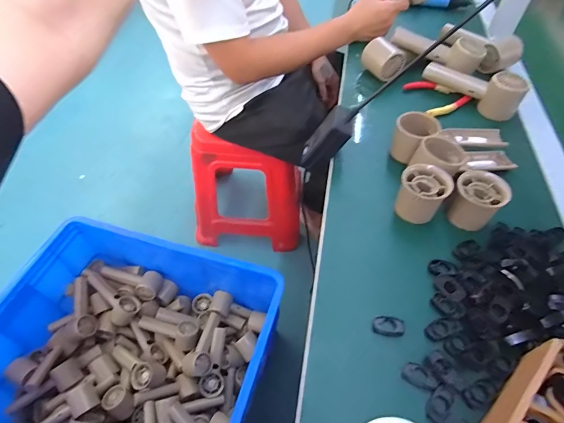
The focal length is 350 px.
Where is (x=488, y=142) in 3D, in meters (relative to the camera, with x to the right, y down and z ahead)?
(0.292, -0.098, 0.495)

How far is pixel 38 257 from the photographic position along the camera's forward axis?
2.698 ft

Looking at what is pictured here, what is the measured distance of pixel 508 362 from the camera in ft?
1.090

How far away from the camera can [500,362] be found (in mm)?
332

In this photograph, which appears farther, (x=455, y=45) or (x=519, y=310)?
(x=455, y=45)

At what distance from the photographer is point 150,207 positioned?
1.405 meters

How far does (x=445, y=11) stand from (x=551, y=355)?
32.16 inches

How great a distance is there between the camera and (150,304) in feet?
3.094

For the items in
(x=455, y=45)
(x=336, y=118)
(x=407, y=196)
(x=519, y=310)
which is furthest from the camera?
(x=455, y=45)

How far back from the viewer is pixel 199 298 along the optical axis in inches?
38.59

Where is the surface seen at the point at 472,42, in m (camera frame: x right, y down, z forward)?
(0.324, -0.288, 0.595)

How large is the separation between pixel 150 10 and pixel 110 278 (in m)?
0.647

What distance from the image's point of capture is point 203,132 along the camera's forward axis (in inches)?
37.06

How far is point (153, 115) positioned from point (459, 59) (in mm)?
1373

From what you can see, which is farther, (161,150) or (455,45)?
(161,150)

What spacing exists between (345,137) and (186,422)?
71.5 cm

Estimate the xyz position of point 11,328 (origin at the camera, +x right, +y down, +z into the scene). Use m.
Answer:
(-0.611, 0.264, 0.784)

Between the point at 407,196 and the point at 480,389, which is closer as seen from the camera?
the point at 480,389

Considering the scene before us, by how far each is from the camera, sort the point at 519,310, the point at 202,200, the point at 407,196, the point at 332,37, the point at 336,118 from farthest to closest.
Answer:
the point at 202,200
the point at 332,37
the point at 336,118
the point at 407,196
the point at 519,310

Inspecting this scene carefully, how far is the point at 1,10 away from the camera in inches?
7.59

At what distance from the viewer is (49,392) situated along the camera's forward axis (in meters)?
0.789

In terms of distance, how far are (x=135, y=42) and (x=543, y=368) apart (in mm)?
2392

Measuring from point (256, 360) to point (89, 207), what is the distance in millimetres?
1021
